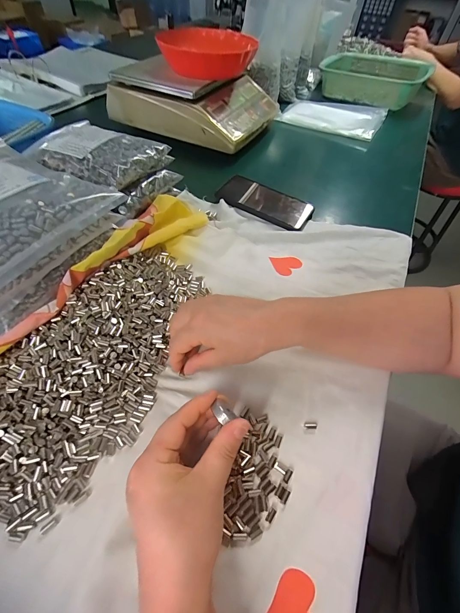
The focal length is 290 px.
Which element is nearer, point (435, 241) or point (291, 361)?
point (291, 361)

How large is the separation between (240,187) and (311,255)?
0.201 metres

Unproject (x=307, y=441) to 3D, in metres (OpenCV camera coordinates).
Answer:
(0.073, 0.127, 0.268)

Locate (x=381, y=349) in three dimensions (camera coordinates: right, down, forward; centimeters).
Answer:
(14.9, 4.3, 28.1)

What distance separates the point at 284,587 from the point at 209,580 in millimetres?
80

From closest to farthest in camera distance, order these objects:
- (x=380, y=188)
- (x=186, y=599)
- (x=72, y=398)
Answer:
(x=186, y=599)
(x=72, y=398)
(x=380, y=188)

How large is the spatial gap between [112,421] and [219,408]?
0.379ft

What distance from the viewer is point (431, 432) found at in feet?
1.396

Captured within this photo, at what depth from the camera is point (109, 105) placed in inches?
24.40

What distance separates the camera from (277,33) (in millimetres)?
790

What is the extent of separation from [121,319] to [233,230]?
0.217 meters

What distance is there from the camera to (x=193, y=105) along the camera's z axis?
557 mm

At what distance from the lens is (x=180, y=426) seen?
0.209m

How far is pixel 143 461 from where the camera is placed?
191 mm

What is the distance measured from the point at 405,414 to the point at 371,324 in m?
0.274

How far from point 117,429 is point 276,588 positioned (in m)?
0.175

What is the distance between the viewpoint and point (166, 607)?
0.154m

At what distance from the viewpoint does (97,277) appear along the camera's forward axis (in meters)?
0.359

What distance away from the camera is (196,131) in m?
0.586

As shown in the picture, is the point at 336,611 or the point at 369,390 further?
the point at 369,390

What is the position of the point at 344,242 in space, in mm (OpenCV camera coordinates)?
(179, -100, 449)

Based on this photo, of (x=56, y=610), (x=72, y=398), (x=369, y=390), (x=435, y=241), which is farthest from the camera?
(x=435, y=241)

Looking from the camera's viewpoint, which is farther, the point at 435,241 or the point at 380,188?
the point at 435,241
